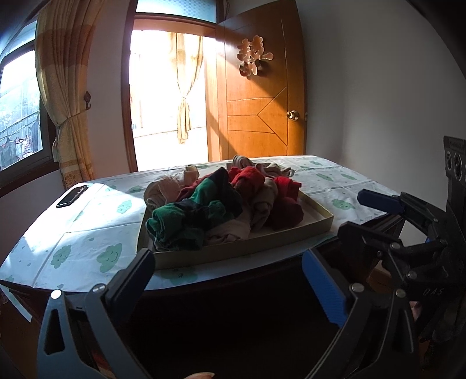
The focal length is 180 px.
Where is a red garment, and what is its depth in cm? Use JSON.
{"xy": [248, 182], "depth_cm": 27.6}
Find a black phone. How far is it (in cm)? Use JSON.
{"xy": [75, 194], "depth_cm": 45.1}
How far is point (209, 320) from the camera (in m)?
0.190
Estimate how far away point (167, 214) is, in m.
0.197
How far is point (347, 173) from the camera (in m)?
0.565
